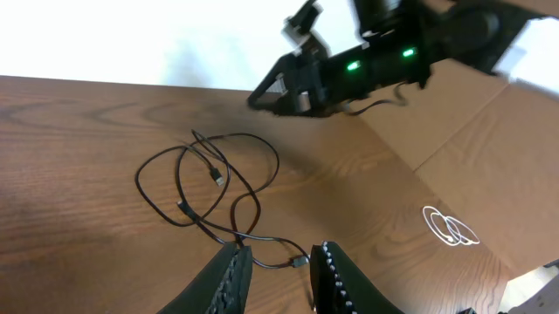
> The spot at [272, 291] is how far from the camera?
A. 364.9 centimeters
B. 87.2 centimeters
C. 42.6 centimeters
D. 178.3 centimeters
C.
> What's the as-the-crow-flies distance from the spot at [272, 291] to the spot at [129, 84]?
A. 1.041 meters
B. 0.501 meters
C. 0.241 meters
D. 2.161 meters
B.
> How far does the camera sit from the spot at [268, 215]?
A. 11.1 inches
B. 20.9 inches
B.
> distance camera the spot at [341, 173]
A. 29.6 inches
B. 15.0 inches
A.
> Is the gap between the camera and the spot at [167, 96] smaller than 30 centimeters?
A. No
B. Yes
A.
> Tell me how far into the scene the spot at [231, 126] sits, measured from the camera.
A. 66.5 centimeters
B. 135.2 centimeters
A.
